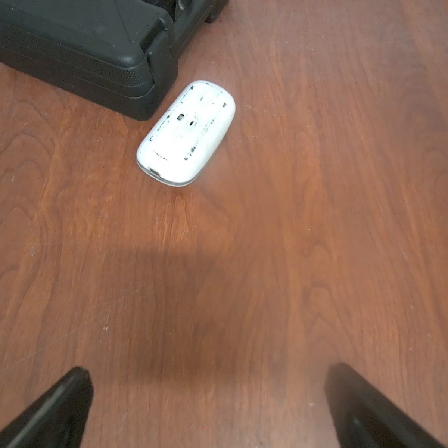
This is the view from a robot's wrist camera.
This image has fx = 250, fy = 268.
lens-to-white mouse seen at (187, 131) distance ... 217 mm
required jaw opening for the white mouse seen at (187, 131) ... 56 mm
